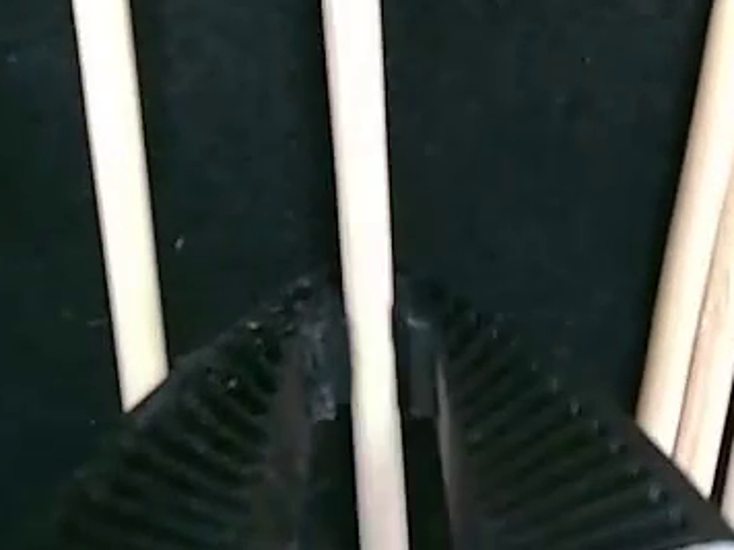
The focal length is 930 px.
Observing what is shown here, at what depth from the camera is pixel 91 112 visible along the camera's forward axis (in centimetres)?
12.0

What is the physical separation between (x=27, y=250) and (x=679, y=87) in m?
0.09

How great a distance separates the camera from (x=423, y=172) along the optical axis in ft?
0.39

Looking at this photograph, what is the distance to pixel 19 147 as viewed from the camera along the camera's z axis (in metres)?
0.12

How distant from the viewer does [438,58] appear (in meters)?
0.12

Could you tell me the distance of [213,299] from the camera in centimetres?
12.8

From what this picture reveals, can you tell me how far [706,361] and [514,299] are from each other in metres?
0.03

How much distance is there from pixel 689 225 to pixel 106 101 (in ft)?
0.25

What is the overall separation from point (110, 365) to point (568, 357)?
6.2 cm

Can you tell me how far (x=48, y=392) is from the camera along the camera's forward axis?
13.4cm

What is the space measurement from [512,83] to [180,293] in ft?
0.17

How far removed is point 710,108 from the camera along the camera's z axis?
0.371 ft

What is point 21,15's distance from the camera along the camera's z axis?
0.12 m

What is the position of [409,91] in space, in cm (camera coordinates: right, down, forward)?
(0.5, -2.3, 11.7)

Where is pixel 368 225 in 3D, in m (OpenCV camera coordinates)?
(0.000, -0.006, 0.122)

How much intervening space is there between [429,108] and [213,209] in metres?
0.03

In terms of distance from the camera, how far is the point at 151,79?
0.12 m

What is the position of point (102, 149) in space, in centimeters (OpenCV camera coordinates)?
(-3.4, -1.6, 12.2)
